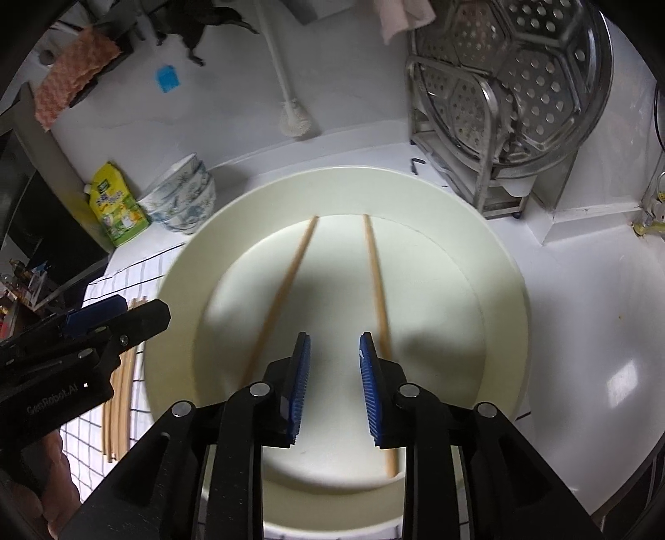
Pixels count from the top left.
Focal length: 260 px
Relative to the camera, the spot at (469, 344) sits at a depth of 17.3 cm.
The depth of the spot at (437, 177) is 31.8 cm.
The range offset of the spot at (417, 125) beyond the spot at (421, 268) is 13.6 cm.
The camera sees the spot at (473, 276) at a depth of 19.1 cm.
